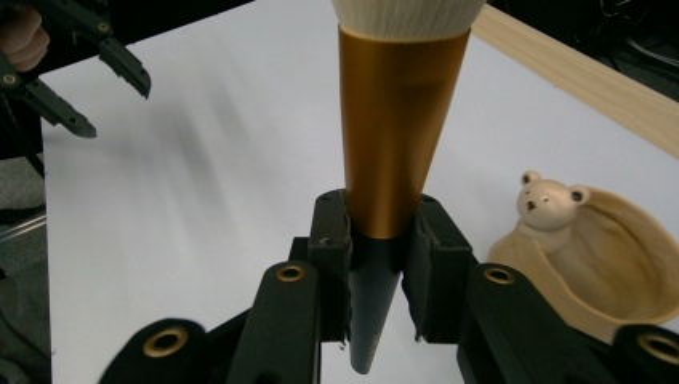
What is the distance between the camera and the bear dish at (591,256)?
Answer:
220 millimeters.
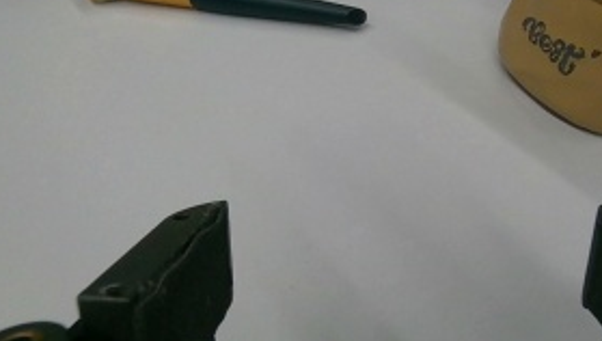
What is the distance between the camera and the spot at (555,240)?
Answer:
163 millimeters.
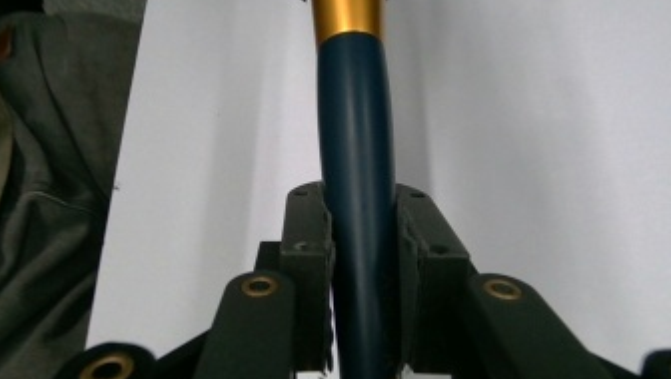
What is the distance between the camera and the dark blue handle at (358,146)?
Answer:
89 millimeters.
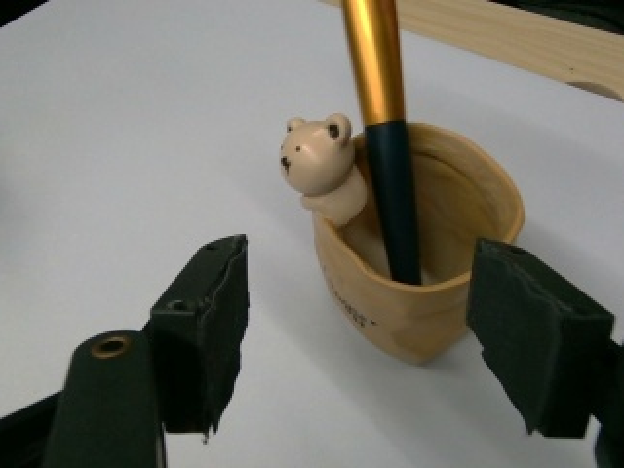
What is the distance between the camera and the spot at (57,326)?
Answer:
248 millimeters.
